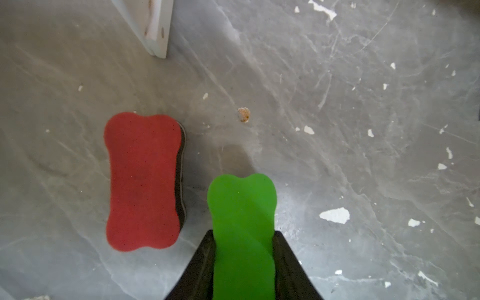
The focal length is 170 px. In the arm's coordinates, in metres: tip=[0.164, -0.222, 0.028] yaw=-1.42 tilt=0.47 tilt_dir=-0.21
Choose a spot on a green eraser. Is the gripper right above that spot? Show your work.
Green eraser: at (242, 207)
Going straight down, the gripper lands at: (241, 239)
Gap right in the image ≈ -0.001 m
Gap up in the image ≈ 0.021 m
Image right, in the arm's axes = (cos(yaw), sin(yaw)) = (cos(-1.42), sin(-1.42)) = (0.150, -0.989)
Image up, in the arm's axes = (-sin(yaw), cos(yaw)) = (0.989, 0.150)
Move = gap right × image right + gap up × image up = -0.001 × (0.150, -0.989) + 0.021 × (0.989, 0.150) = (0.021, 0.004) m
Target = tip + move = (0.164, -0.222) + (0.021, 0.004) = (0.185, -0.218) m
Length of the move = √(0.021² + 0.004²) = 0.021 m
Lined up (within 0.02 m)? 0.021 ≥ 0.02, so no
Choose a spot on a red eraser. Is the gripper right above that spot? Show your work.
Red eraser: at (144, 182)
Going straight down, the gripper lands at: (241, 239)
Gap right in the image ≈ -0.053 m
Gap up in the image ≈ 0.032 m
Image right, in the arm's axes = (cos(yaw), sin(yaw)) = (cos(-1.42), sin(-1.42)) = (0.150, -0.989)
Image up, in the arm's axes = (-sin(yaw), cos(yaw)) = (0.989, 0.150)
Move = gap right × image right + gap up × image up = -0.053 × (0.150, -0.989) + 0.032 × (0.989, 0.150) = (0.024, 0.057) m
Target = tip + move = (0.164, -0.222) + (0.024, 0.057) = (0.188, -0.165) m
Length of the move = √(0.024² + 0.057²) = 0.062 m
Lined up (within 0.02 m)? 0.062 ≥ 0.02, so no
